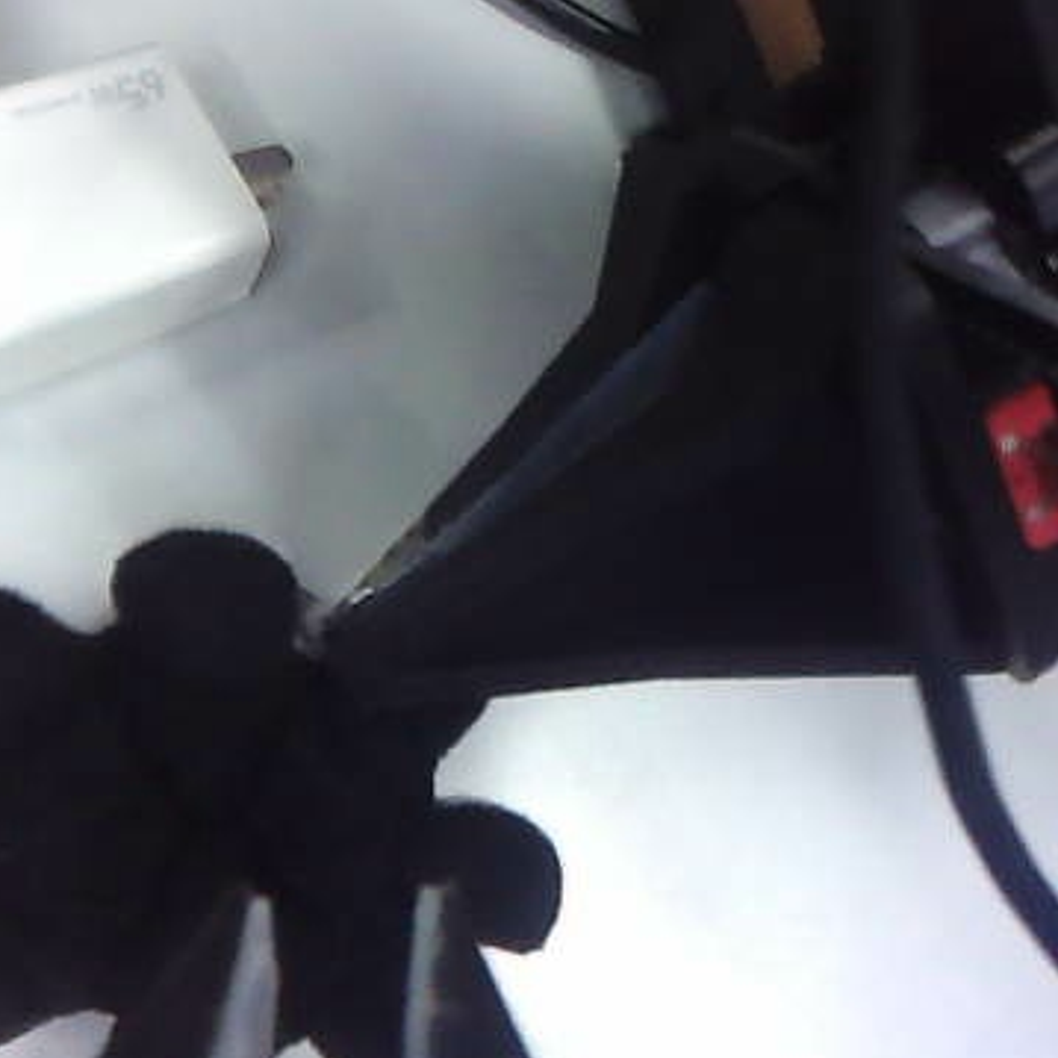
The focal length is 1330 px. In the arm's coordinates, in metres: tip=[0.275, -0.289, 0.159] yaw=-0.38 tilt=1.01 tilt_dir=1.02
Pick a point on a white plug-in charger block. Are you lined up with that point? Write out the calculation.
White plug-in charger block: pixel (66, 216)
Spot straight below the gripper: (177, 995)
Offset right in the image ≈ -0.034 m
Offset up in the image ≈ 0.112 m
Image right, in the arm's axes = (cos(yaw), sin(yaw)) = (cos(-0.38), sin(-0.38)) = (0.929, -0.371)
Image up, in the arm's axes = (-sin(yaw), cos(yaw)) = (0.371, 0.929)
Move = offset right × image right + offset up × image up = -0.034 × (0.929, -0.371) + 0.112 × (0.371, 0.929) = (0.010, 0.117) m
Goal = tip + move = (0.275, -0.289) + (0.010, 0.117) = (0.285, -0.172) m
Length of the move = √(0.010² + 0.117²) = 0.117 m
Lined up (within 0.02 m)? 0.117 ≥ 0.02, so no
